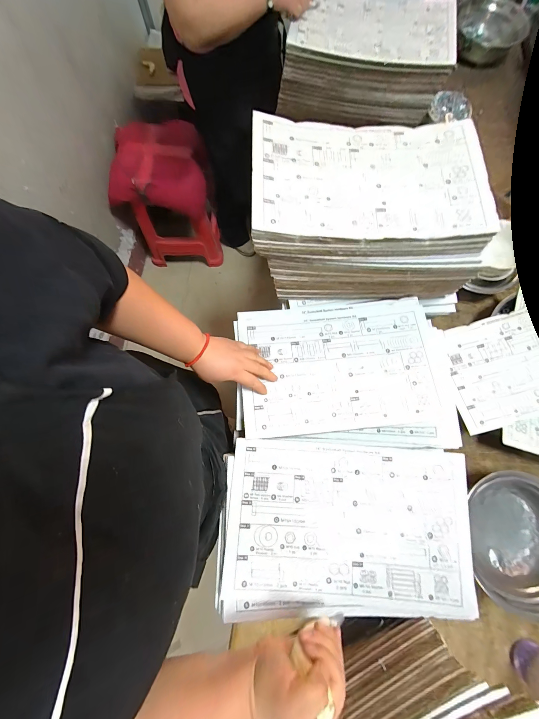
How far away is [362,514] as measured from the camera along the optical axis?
450 mm

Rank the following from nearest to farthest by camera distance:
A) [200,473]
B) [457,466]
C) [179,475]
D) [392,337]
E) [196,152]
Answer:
[179,475], [200,473], [457,466], [392,337], [196,152]

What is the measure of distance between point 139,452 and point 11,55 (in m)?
1.053

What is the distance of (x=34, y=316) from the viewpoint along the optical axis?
0.170 metres

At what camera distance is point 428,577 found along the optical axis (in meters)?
0.428

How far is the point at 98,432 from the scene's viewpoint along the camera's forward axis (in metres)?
0.182

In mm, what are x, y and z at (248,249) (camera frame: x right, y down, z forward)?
(-121, -630, 1523)

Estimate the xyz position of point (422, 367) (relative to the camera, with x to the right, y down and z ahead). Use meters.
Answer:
(0.308, 0.016, 0.536)

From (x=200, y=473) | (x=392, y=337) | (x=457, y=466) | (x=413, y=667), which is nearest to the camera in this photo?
(x=200, y=473)

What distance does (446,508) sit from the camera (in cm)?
44.8

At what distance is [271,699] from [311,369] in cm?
42.1

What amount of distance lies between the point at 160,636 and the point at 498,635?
755mm

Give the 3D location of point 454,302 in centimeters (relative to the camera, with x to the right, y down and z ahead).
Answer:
(43.8, -13.6, 62.8)

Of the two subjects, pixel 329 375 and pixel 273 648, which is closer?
pixel 273 648

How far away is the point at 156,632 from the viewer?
0.647 ft

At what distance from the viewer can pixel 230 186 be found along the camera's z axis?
129.1cm

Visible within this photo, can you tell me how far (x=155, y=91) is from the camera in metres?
1.208

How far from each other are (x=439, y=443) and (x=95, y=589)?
55.7cm

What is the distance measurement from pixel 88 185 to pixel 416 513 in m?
1.455

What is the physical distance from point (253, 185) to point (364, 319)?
1.088 feet

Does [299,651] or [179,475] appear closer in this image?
[179,475]

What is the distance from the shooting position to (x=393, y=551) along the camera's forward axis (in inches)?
17.20
